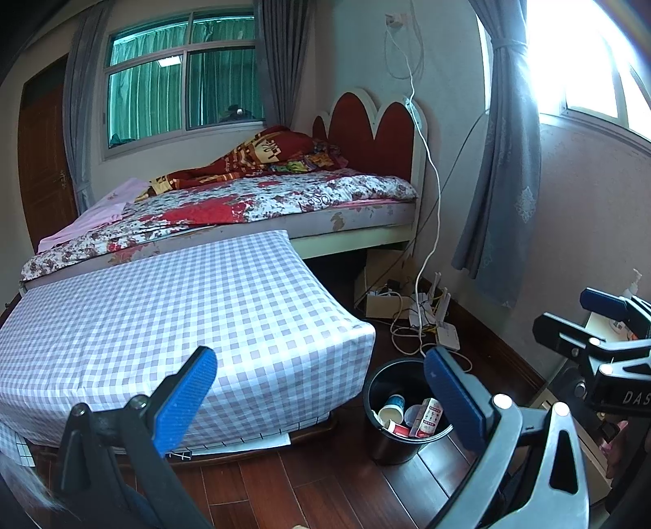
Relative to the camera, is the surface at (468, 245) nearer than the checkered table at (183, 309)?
No
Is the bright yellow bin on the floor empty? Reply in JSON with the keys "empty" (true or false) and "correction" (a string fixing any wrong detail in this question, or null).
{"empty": false, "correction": "The bin is black, not bright yellow."}
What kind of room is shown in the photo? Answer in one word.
Bedroom
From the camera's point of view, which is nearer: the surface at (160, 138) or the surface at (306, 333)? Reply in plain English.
Comparing the surface at (160, 138) and the surface at (306, 333), the smaller distance from the camera belongs to the surface at (306, 333).
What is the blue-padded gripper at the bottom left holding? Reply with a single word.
Nothing
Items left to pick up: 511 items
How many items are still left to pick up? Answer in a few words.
511 items
